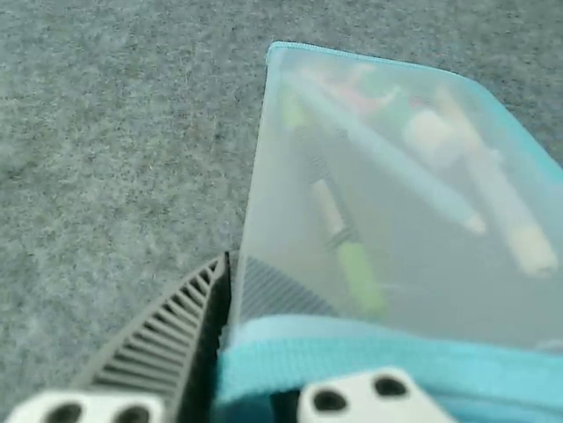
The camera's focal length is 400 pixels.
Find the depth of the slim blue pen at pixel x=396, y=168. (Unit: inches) approx. 8.6 in
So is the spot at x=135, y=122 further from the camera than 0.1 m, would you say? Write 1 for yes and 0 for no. 1
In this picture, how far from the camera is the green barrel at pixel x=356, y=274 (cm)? approx. 18.2 cm
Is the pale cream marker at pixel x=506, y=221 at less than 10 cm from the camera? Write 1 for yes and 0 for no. 0
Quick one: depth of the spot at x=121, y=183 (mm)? approx. 210 mm
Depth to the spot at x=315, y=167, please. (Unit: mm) approx. 212 mm
